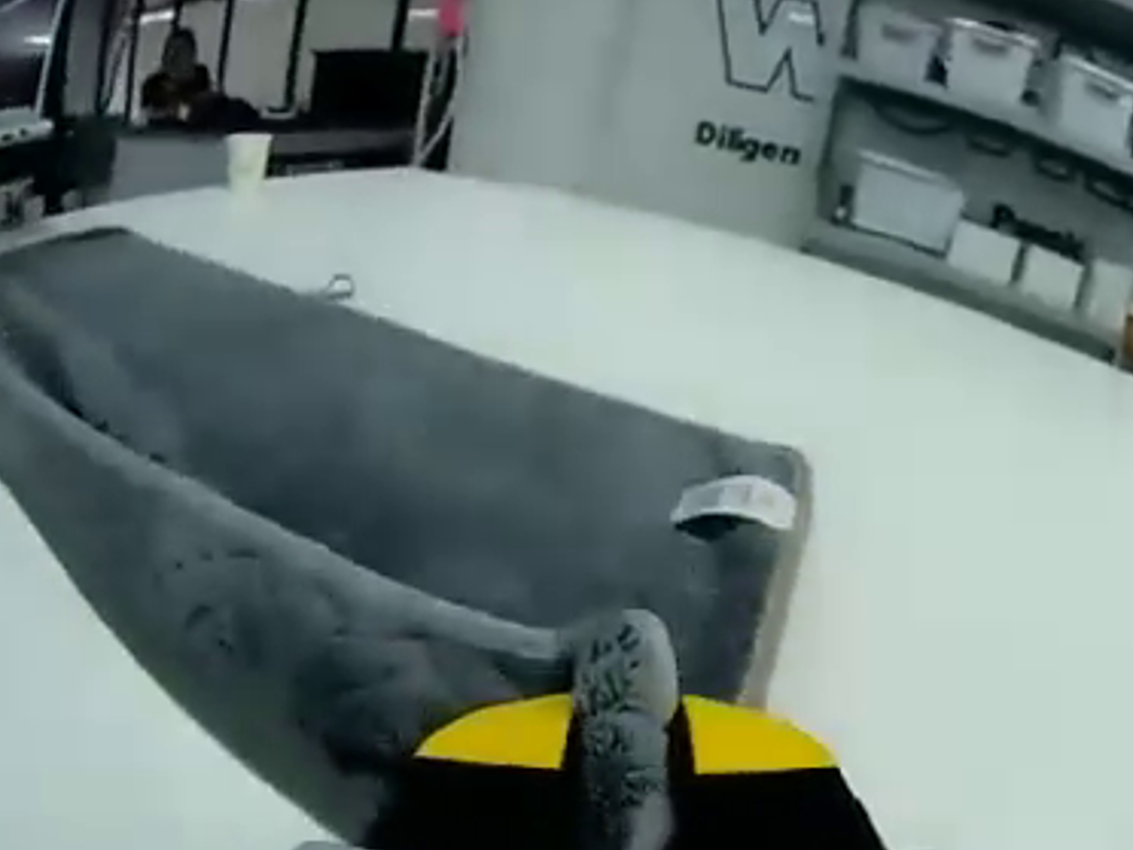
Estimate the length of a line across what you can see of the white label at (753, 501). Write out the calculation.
True span ≈ 4.8 cm
Endpoints: (681, 499), (796, 503)
Apparent span = √((796 − 681)² + (503 − 499)²) = 115 px
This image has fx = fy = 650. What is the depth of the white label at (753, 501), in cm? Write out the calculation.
Distance = focal length × true span / apparent span = 650 × 4.8 / 115 = 27.1 cm
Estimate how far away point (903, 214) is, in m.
2.03
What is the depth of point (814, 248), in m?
2.44
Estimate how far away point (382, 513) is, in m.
0.23
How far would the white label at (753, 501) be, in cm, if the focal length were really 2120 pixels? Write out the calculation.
Distance = focal length × true span / apparent span = 2120 × 4.8 / 115 = 88.5 cm
